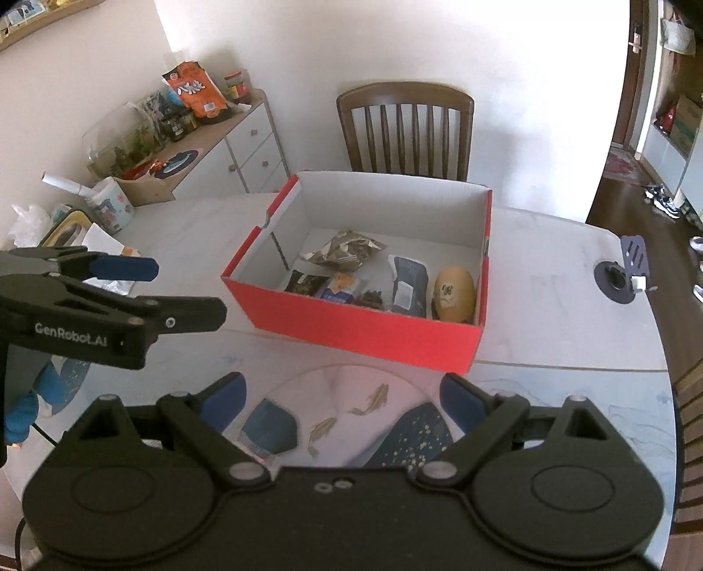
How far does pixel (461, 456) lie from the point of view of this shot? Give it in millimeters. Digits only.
61
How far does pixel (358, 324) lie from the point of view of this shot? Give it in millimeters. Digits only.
308
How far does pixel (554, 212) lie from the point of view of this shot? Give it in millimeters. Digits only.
961
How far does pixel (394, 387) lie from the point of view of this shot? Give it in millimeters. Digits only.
340
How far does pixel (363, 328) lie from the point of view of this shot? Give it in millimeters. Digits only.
311
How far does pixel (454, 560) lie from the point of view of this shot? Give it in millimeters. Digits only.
35
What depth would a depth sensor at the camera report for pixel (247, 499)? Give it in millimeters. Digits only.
48
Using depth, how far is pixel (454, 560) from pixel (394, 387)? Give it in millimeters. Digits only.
310
